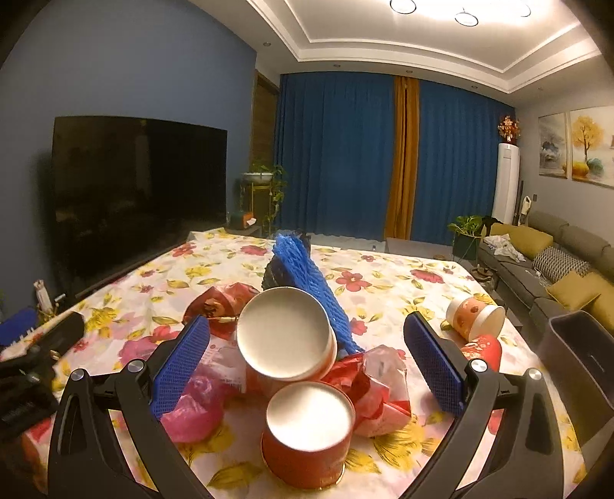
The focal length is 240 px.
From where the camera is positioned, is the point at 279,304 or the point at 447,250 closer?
the point at 279,304

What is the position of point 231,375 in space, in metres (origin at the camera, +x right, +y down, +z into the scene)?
(-0.060, 0.101, 0.168)

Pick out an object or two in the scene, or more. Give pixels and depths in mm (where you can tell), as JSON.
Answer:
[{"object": "orange curtain panel", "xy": [401, 157], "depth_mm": 2679}, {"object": "potted plant", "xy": [265, 180], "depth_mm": 2118}, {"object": "grey sofa", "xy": [576, 246]}, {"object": "white standing air conditioner", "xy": [507, 180]}, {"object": "large dark television", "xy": [138, 188], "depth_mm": 1001}]

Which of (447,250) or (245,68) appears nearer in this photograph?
(447,250)

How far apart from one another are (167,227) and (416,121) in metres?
2.973

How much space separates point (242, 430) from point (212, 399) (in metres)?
0.043

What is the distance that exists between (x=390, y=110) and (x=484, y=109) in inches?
55.75

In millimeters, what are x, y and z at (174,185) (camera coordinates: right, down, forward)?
(-812, -405, 1272)

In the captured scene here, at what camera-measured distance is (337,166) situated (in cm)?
292.3

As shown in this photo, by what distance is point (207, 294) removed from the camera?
0.234m

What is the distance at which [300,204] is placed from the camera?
10.458ft

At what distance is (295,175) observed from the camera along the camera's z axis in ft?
10.140

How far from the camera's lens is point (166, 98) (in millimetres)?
1106

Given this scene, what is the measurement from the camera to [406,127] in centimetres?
254.2

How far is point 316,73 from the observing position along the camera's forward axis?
8.477 feet

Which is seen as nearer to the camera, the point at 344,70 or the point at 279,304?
the point at 279,304

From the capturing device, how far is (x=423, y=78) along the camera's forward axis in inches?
86.41

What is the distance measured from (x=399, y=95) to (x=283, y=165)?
186.6 cm
